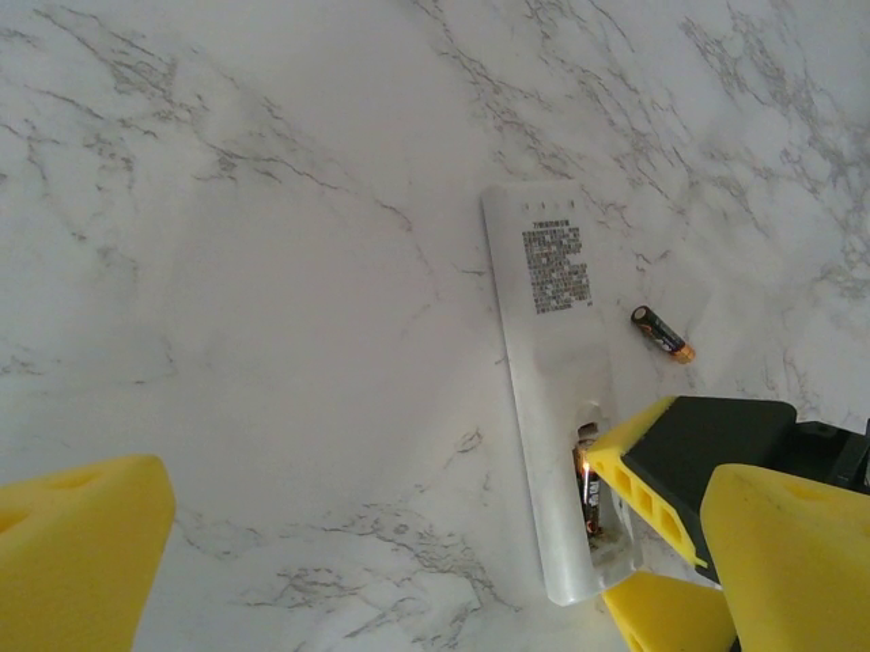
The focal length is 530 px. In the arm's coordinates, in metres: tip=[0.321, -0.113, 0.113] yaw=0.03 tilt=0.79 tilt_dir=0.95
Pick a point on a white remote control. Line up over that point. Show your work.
White remote control: at (540, 356)
Spot straight below the gripper: (284, 430)
Gap right in the image ≈ 0.098 m
Gap up in the image ≈ 0.027 m
Image right, in the arm's axes = (cos(yaw), sin(yaw)) = (cos(0.03), sin(0.03)) = (1.000, 0.030)
Image up, in the arm's axes = (-sin(yaw), cos(yaw)) = (-0.030, 1.000)
Move = gap right * image right + gap up * image up = 0.098 * (1.000, 0.030) + 0.027 * (-0.030, 1.000) = (0.097, 0.030) m
Goal = tip + move = (0.321, -0.113) + (0.097, 0.030) = (0.418, -0.083) m
Length of the move = sqrt(0.097^2 + 0.030^2) = 0.102 m
Lined up already (within 0.02 m)? 0.102 >= 0.02, so no
